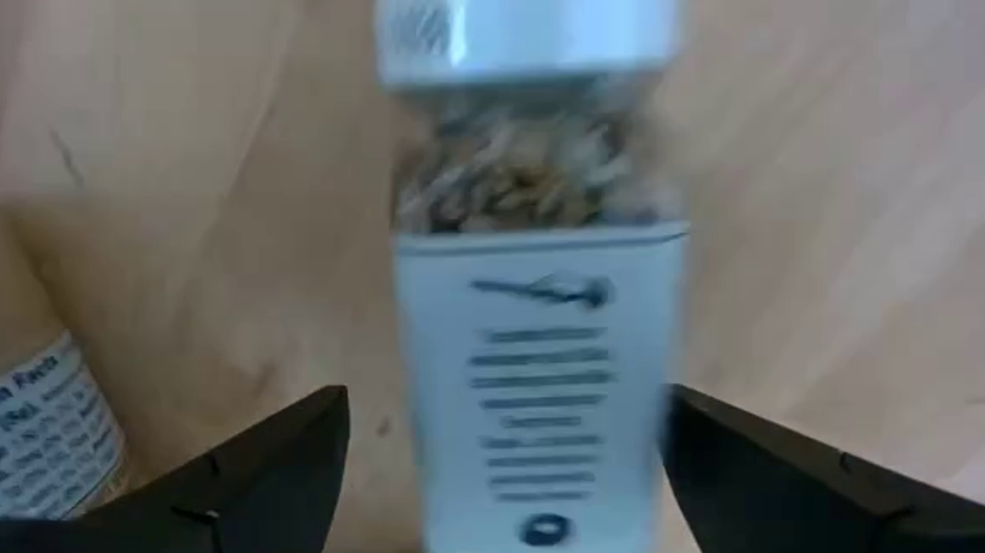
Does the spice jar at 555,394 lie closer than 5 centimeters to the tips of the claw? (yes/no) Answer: Yes.
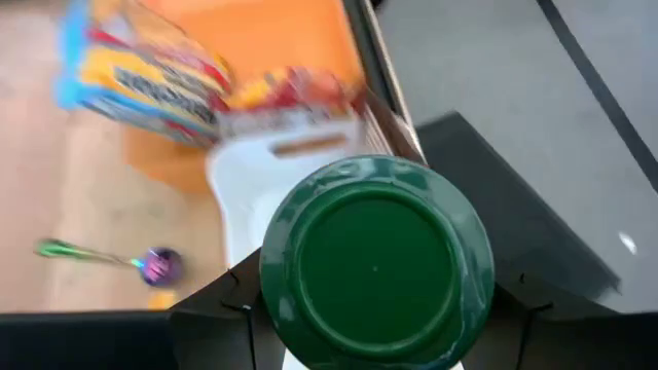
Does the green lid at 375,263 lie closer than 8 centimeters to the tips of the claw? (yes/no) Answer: Yes.
